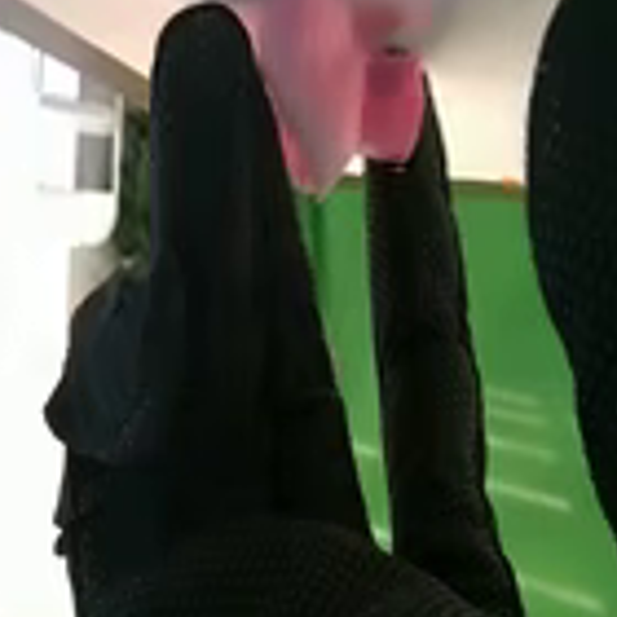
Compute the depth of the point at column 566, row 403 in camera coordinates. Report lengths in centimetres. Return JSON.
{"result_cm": 106.3}
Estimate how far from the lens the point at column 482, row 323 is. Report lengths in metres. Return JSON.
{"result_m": 1.108}
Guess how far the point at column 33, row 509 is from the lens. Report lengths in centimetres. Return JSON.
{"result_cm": 274.9}
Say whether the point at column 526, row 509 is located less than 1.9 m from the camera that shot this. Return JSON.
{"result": true}
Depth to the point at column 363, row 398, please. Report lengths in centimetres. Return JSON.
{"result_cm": 123.7}
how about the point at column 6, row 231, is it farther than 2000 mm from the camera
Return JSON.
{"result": true}
